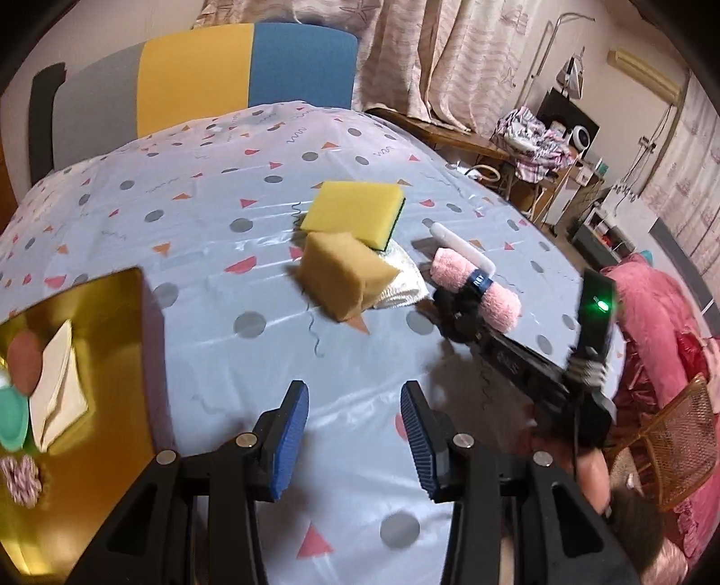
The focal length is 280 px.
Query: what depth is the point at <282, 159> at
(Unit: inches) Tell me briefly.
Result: 17.5 inches from the camera.
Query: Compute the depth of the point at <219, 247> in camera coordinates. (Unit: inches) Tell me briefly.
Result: Roughly 11.2 inches.
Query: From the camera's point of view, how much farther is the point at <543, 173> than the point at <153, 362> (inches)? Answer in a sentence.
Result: The point at <543, 173> is 40.6 inches farther back.
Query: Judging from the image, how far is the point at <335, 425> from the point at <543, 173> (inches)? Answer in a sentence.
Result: The distance is about 69.4 inches.
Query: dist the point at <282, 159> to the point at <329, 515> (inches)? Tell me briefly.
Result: Straight line: 20.8 inches.
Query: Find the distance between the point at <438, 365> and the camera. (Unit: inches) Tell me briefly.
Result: Estimated at 9.9 inches.
